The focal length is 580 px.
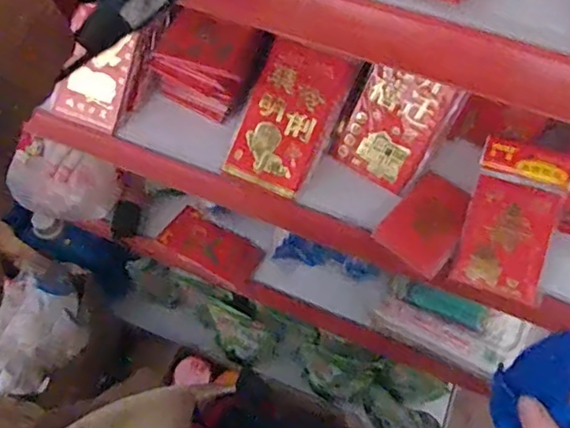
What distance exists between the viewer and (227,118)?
66.2cm

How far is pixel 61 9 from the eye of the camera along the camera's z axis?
0.890 feet

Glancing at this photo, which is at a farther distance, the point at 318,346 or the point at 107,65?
the point at 318,346

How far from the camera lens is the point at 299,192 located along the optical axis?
637 millimetres

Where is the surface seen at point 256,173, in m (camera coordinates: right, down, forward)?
(-0.033, -0.045, 0.635)

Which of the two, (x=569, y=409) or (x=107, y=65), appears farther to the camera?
(x=107, y=65)

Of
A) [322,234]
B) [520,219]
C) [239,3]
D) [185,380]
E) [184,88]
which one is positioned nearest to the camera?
[239,3]

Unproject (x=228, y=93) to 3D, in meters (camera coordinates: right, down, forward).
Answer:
(-0.067, -0.137, 0.656)

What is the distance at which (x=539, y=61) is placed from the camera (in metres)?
0.382

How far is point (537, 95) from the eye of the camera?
0.393m

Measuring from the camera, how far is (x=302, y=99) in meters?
0.624

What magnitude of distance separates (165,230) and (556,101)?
66.0 centimetres

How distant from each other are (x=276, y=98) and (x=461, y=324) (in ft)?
1.410

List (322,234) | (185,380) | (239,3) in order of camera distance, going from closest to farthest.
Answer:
(239,3)
(322,234)
(185,380)

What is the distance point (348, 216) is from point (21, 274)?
593 mm

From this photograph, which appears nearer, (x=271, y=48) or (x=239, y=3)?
(x=239, y=3)

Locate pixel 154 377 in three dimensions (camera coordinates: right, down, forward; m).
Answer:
(-0.267, 0.330, 1.165)

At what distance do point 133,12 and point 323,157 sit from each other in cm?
38.2

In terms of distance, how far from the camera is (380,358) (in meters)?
1.146

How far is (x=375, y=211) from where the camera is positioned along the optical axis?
2.052ft

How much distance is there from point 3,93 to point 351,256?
0.660 m

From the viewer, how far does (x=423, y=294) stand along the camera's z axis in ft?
2.745

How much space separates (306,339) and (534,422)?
784 mm
